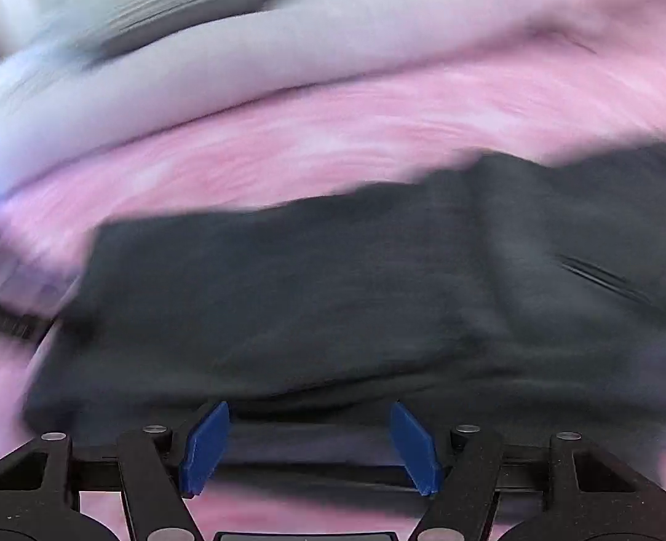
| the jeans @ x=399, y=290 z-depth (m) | 0.281 |
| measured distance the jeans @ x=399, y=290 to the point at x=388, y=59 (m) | 0.384 |
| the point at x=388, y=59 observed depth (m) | 0.538 |
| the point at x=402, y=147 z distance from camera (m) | 0.403 |
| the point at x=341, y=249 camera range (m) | 0.316 |
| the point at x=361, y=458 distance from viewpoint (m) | 0.210 |
